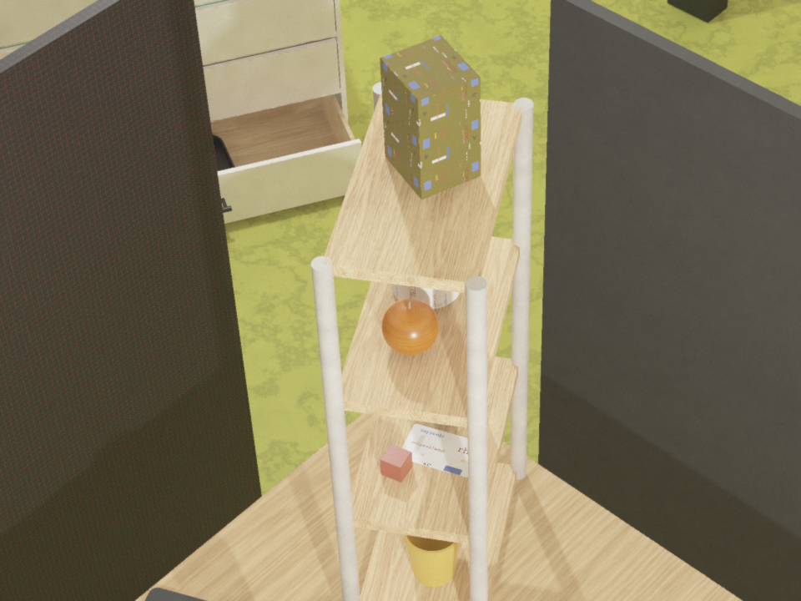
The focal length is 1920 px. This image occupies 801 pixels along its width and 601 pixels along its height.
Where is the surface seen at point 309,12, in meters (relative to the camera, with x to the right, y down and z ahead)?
(-0.174, -0.551, 3.678)

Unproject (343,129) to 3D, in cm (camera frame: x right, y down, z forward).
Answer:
(-11.5, -34.2, 384.5)

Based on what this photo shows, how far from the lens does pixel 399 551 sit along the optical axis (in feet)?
7.614

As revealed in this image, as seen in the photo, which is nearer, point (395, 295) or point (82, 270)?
point (395, 295)

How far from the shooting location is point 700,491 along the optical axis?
2742mm

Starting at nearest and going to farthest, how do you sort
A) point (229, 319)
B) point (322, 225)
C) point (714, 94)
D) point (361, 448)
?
point (714, 94) → point (361, 448) → point (229, 319) → point (322, 225)

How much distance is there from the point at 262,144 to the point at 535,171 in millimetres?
564

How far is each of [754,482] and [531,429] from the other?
0.807 m

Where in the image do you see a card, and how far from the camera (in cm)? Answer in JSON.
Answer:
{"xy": [438, 450], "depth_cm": 217.4}

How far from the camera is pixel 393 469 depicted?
2134 mm

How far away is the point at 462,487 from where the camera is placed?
213.7 centimetres

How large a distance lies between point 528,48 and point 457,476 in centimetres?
215.3

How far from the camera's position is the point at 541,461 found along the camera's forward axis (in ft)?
9.863

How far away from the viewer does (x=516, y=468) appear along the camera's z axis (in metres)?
2.397

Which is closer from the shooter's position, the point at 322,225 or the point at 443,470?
the point at 443,470

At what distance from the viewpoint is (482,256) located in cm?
183.2

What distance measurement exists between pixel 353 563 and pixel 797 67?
2265mm

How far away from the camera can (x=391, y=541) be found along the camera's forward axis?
2332mm
